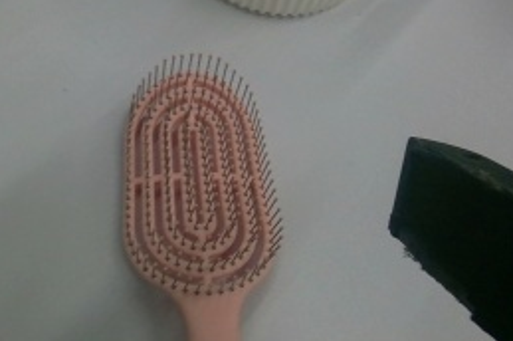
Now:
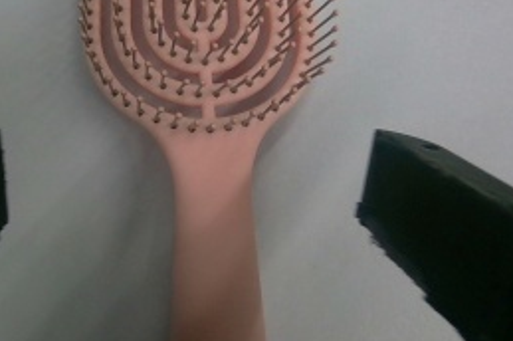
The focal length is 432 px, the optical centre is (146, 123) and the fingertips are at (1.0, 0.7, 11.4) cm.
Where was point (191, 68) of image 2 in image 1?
[194, 253]
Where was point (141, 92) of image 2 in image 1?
[163, 268]
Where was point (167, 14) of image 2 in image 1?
[178, 218]
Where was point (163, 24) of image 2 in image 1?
[176, 225]
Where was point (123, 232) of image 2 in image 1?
out of view
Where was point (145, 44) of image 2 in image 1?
[165, 238]
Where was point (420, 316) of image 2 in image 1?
out of view
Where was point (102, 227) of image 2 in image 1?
out of view
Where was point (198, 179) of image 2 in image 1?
[203, 324]
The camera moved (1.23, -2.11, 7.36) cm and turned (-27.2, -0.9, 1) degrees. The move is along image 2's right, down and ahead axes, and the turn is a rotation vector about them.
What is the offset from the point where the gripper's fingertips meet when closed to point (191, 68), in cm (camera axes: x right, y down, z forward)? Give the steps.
In image 1: (194, 253)
Lens distortion: small
Without the rotation = (194, 253) rotated by (27.2, 0.9, -1) degrees = (200, 42)
Shift in y = 42 − 68 = -26 px
Pixels from centre = 42 − 123 = -81 px
Depth = (focal length × move down − pixels from centre × move ahead) ÷ shift = (432 × (-2.11) − (-81) × 7.36) ÷ (-26) = (-911.52 − (-596.16)) ÷ (-26) = -315.36 ÷ (-26) = 12.1 cm
Right of the camera = (x − centre x) × depth ÷ focal length = (191 − 146) × 12.1 ÷ 432 = 1.3 cm
Down from the camera = (y − centre y) × depth ÷ focal length = (68 − 123) × 12.1 ÷ 432 = -1.5 cm
Offset = (right, down, depth) − fingertips = (1.3, -1.5, 12.1) − (1.0, 0.7, 11.4) = (0.3, -2.2, 0.7) cm
Is that point where the fingertips would close? no
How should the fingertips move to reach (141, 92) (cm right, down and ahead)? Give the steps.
In image 1: (163, 268)
Lens distortion: small
Without the rotation = (163, 268) rotated by (27.2, 0.9, -1) degrees = (170, 57)
Shift in y = 57 − 92 = -35 px
Pixels from centre = 57 − 123 = -66 px
Depth = (focal length × move down − pixels from centre × move ahead) ÷ shift = (432 × (-2.11) − (-66) × 7.36) ÷ (-35) = (-911.52 − (-485.76)) ÷ (-35) = -425.76 ÷ (-35) = 12.2 cm
Right of the camera = (x − centre x) × depth ÷ focal length = (141 − 146) × 12.2 ÷ 432 = -0.1 cm
Down from the camera = (y − centre y) × depth ÷ focal length = (92 − 123) × 12.2 ÷ 432 = -0.9 cm
Offset = (right, down, depth) − fingertips = (-0.1, -0.9, 12.2) − (1.0, 0.7, 11.4) = (-1.1, -1.6, 0.8) cm
Is that point where the fingertips would close? maybe
